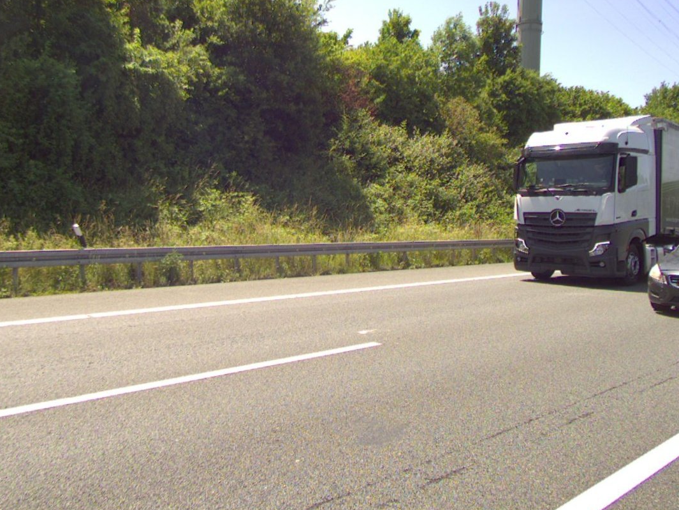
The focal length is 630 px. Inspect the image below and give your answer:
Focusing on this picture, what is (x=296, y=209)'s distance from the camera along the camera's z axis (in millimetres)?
21887

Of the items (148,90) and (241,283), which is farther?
(148,90)

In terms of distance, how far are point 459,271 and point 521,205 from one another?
2798 mm

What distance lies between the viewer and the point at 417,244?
2058cm

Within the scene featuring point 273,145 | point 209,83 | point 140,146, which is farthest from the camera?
point 273,145

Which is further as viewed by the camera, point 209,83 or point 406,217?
point 406,217

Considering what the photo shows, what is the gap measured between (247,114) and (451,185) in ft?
37.0

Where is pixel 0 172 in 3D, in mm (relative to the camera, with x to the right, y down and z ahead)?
(-8746, -2017, 15426)

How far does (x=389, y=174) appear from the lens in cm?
2739

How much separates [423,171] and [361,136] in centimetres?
360

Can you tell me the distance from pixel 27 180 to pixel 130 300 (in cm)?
709

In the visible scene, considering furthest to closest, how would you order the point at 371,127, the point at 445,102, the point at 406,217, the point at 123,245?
the point at 445,102 > the point at 371,127 > the point at 406,217 > the point at 123,245

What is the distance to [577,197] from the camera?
15.3 meters

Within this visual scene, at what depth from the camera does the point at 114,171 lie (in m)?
17.9

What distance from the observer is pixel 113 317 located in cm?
883

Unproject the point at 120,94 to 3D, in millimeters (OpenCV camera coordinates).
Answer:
(-6894, -4853, 19117)

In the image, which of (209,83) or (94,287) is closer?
(94,287)

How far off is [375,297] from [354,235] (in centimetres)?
935

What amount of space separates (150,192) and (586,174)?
1210 centimetres

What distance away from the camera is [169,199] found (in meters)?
19.0

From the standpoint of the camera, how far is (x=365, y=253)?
1898cm

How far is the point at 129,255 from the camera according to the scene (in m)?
13.2

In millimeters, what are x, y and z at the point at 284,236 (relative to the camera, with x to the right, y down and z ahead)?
(-1468, -464, 16672)
